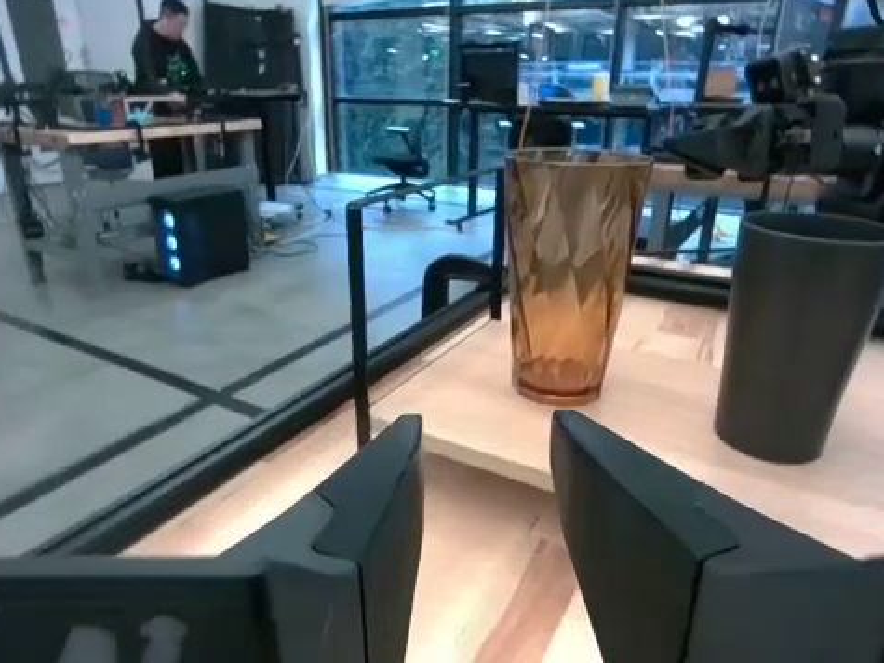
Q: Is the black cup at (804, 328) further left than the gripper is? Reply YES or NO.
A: NO
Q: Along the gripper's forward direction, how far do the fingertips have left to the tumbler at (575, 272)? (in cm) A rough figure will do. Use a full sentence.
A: Along where the gripper points, the separation between its tips and the tumbler at (575, 272) is 25 cm.
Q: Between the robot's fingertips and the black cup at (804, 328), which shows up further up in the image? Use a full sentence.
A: In the image, the black cup at (804, 328) appears further up.
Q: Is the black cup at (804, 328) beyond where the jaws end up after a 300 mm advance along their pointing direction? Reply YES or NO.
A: NO
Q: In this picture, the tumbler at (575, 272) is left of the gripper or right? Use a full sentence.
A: The side of the gripper that the tumbler at (575, 272) is on is the right.
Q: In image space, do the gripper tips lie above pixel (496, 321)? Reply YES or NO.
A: NO.
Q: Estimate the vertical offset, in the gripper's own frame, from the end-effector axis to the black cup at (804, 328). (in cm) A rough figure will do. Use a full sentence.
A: The up/down offset of the black cup at (804, 328) from the tool axis, in the gripper's frame, is 5 cm down.
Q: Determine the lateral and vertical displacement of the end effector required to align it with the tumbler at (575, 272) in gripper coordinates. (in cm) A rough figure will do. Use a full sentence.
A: The alignment correction needed for the tumbler at (575, 272) in the gripper's frame is 8 cm right and 3 cm down.
